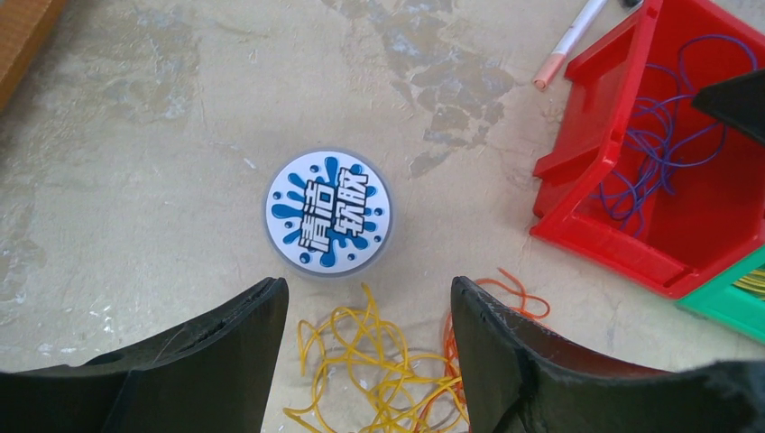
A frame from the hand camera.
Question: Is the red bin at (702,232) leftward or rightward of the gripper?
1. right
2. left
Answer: 1

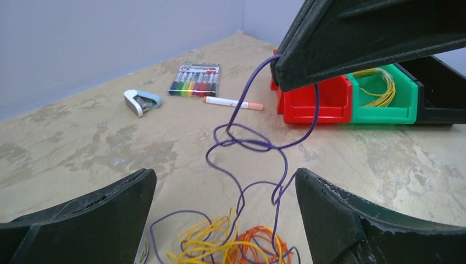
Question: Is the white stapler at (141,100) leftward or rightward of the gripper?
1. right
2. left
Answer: 2

